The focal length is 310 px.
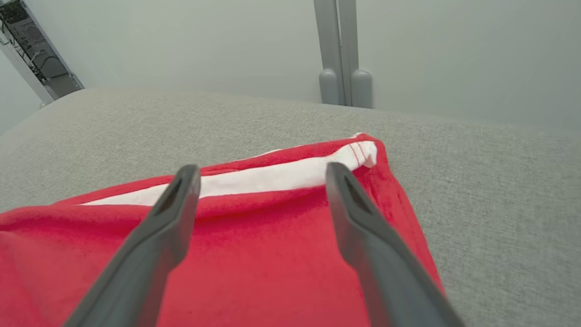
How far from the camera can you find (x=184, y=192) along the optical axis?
89mm

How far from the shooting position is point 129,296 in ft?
0.197

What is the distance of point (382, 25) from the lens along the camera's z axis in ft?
1.811

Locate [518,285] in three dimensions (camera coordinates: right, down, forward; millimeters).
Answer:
(120, 64, 181)

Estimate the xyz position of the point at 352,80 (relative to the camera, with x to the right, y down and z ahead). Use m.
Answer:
(0.126, -0.169, 0.655)

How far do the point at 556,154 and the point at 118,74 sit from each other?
1.100m

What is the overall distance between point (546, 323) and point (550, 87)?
0.488 m

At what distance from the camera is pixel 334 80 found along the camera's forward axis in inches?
26.39

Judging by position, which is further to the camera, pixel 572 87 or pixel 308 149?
pixel 572 87

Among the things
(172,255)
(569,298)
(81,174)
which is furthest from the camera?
(81,174)

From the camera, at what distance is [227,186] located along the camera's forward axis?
8.64 inches

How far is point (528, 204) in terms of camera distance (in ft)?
0.720

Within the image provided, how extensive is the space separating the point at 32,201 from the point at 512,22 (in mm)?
667

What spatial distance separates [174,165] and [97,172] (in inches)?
3.87

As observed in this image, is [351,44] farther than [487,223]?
Yes

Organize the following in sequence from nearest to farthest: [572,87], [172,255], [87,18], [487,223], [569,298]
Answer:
[172,255], [569,298], [487,223], [572,87], [87,18]

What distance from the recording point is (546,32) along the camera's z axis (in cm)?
46.8

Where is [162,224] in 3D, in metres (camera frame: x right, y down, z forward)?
(-0.032, 0.016, 0.078)

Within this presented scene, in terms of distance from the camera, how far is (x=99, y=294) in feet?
0.192

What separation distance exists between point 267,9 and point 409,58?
0.286m

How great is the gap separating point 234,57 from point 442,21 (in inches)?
17.15

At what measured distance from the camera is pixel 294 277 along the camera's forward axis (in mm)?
189

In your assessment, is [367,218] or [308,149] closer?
[367,218]
